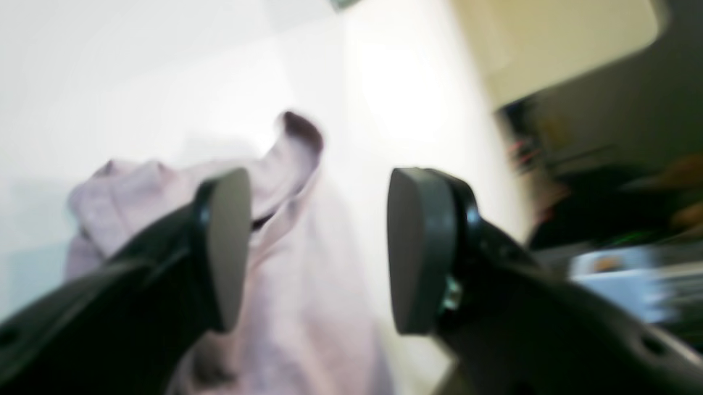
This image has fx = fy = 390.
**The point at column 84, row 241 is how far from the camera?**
164 mm

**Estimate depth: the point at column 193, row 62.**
262 mm

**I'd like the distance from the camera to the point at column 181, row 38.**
259 mm

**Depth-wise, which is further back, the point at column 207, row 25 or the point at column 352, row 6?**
the point at column 352, row 6

